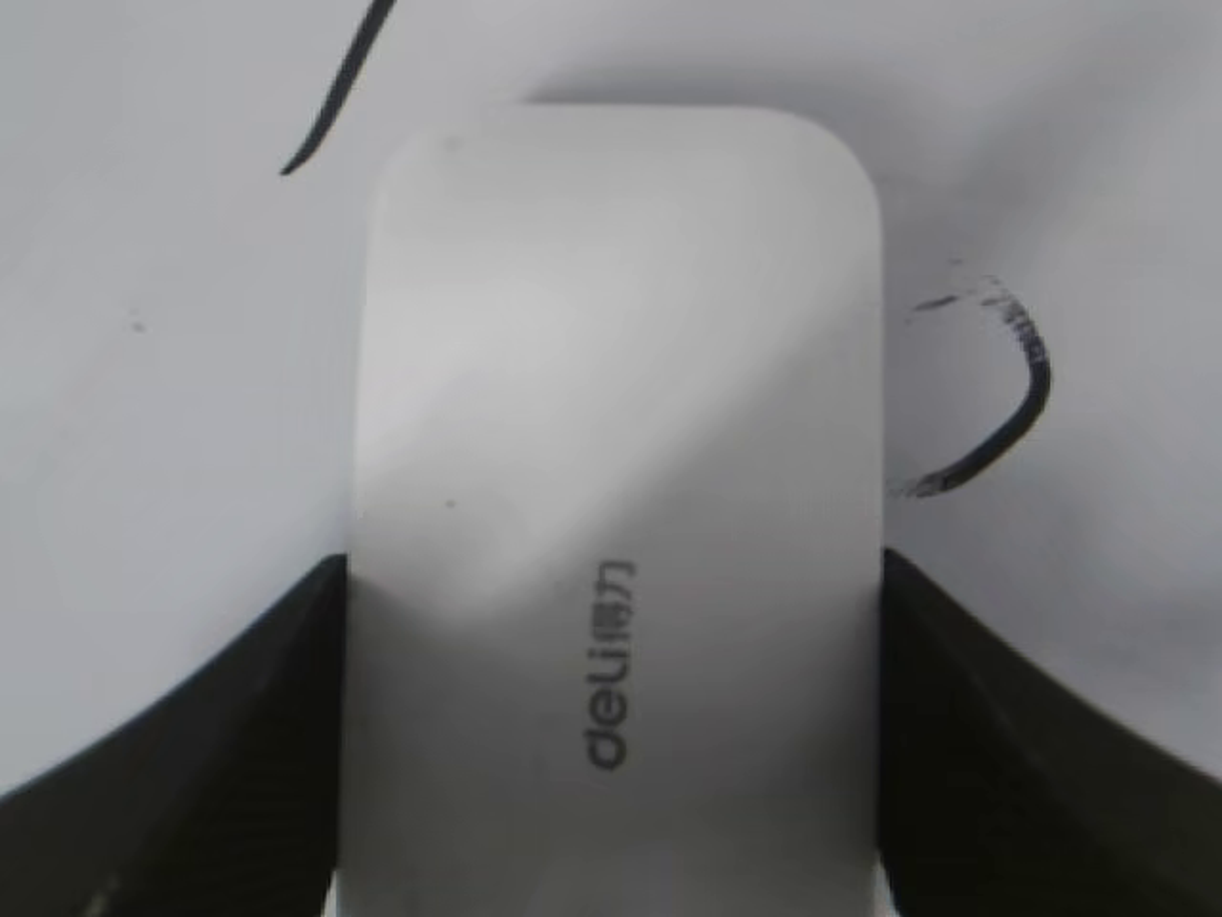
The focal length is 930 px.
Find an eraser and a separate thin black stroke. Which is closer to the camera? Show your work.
Eraser: at (621, 518), depth: about 10.2 cm
Separate thin black stroke: at (340, 86), depth: about 15.5 cm
Depths: 10.2 < 15.5
Closer to the camera: eraser
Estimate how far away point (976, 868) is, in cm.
8.1
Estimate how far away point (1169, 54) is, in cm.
15.3
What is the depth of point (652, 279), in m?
0.105
